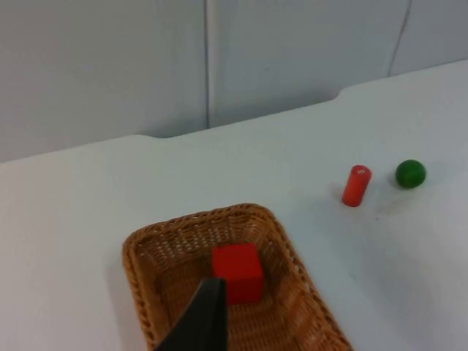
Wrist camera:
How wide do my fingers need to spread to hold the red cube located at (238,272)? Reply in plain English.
The width of the red cube located at (238,272) is 2.0 inches.
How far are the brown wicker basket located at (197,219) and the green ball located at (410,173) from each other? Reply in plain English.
A straight line from the brown wicker basket located at (197,219) to the green ball located at (410,173) would be 13.3 inches long.
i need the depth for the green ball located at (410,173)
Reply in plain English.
The green ball located at (410,173) has a depth from the camera of 26.6 inches.
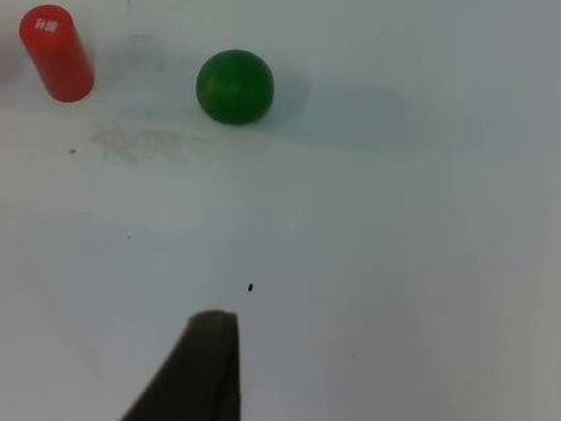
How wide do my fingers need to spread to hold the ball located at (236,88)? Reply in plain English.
The width of the ball located at (236,88) is 1.7 inches.
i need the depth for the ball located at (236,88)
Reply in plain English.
The ball located at (236,88) has a depth from the camera of 17.9 inches.
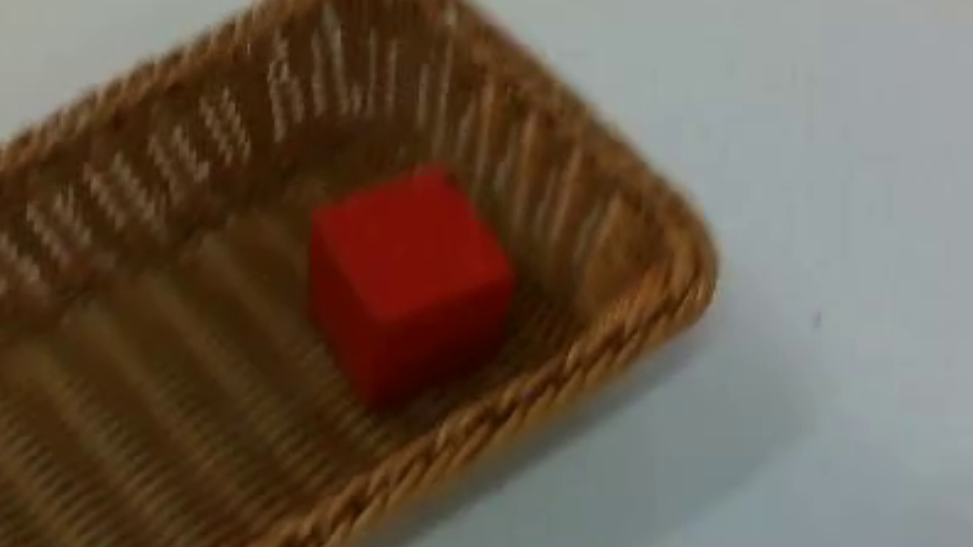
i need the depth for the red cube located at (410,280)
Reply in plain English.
The red cube located at (410,280) has a depth from the camera of 18.3 inches.
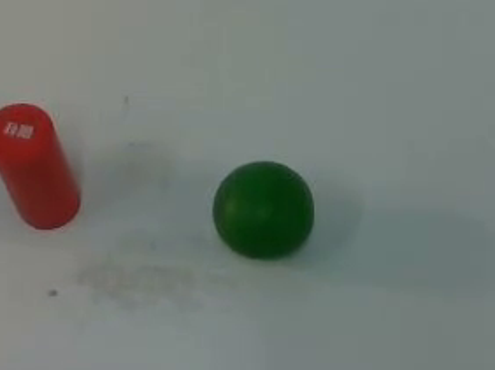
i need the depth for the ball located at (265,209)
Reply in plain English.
The ball located at (265,209) has a depth from the camera of 17.9 inches.
